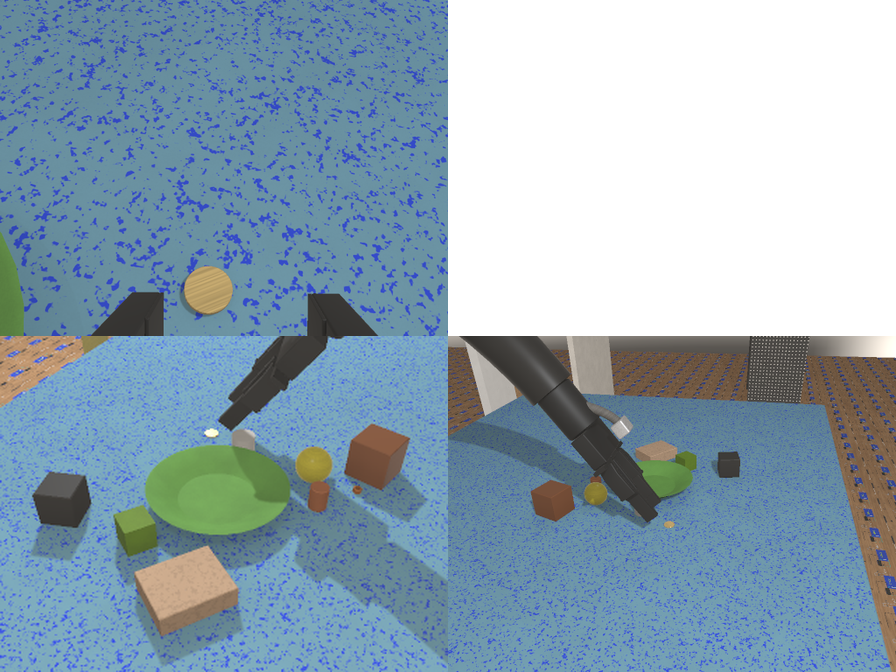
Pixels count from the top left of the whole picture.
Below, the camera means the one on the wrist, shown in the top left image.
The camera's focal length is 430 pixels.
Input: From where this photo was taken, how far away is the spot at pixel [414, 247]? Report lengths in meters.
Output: About 0.185 meters.
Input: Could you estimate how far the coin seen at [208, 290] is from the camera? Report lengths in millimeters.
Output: About 164 millimeters.
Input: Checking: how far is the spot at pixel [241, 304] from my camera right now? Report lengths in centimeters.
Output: About 16.4 centimeters.
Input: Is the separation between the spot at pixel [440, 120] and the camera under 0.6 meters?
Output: Yes.
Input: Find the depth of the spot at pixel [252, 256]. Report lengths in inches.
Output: About 6.9 inches.
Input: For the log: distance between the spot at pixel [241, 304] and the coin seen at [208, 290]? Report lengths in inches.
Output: About 0.5 inches.
